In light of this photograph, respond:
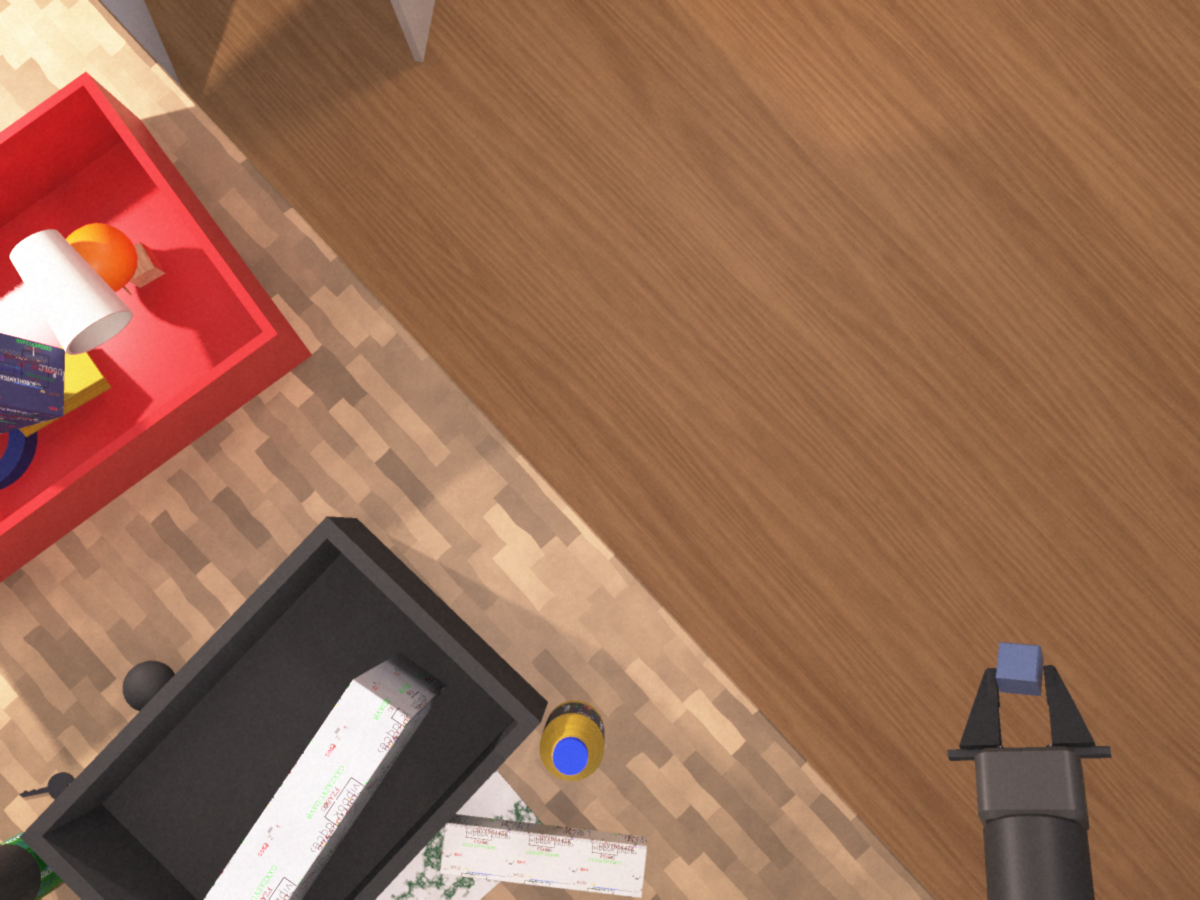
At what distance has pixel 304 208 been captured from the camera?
6.323ft

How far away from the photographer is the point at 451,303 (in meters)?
1.91

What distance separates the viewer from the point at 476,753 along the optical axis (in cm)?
109.8

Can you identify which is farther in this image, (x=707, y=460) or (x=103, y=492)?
(x=707, y=460)

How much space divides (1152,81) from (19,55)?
1.73 metres

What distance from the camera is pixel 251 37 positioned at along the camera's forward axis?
195.0cm

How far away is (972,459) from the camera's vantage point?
1.89m

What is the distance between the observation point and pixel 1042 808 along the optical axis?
78.5 cm

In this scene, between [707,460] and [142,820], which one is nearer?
[142,820]

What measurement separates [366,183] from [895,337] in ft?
3.05

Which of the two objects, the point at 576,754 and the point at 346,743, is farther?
the point at 576,754

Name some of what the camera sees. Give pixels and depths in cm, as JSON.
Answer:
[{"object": "key", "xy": [52, 786], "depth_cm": 109.9}, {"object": "block", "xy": [1020, 668], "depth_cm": 85.6}]

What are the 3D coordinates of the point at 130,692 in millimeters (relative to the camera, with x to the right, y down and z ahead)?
(-438, 226, 1061)

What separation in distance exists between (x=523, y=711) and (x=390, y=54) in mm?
1351

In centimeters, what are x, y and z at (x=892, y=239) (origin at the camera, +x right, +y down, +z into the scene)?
(49.3, -35.5, 191.6)

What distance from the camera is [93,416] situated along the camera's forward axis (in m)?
1.12

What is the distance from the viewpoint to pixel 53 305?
3.246ft

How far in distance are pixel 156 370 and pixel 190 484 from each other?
0.12 meters
